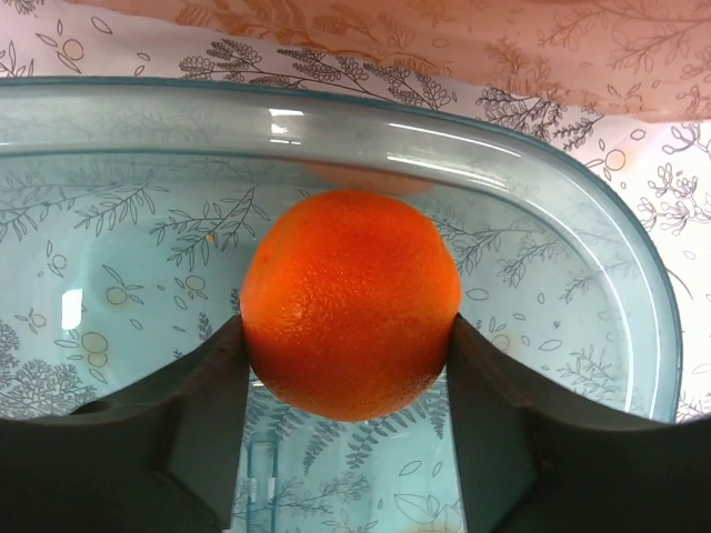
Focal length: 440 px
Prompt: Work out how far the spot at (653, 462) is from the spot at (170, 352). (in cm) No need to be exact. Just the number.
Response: 18

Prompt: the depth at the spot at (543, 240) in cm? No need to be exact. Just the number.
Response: 19

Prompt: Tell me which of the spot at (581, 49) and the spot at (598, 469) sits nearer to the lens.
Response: spot at (598, 469)

